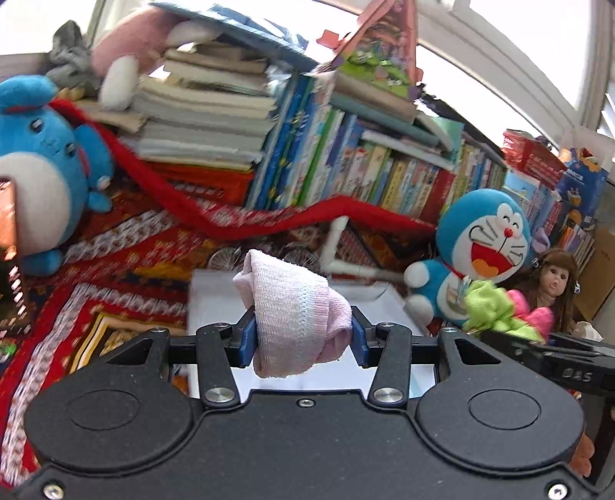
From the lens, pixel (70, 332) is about 21 centimetres away.
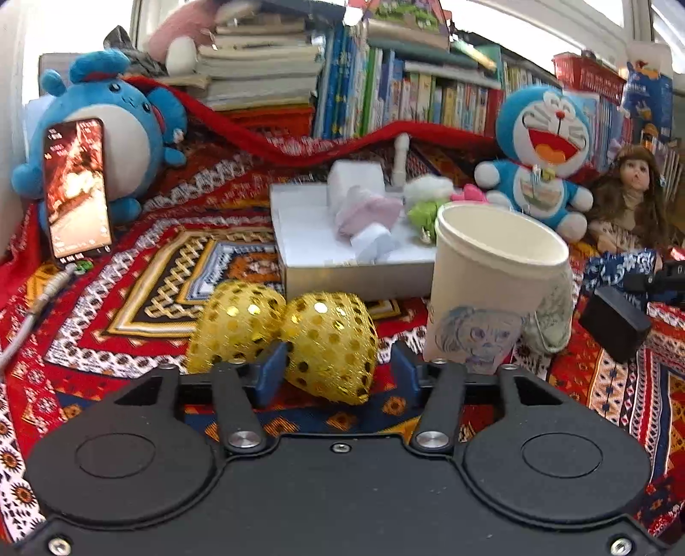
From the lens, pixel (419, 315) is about 24 centimetres away.
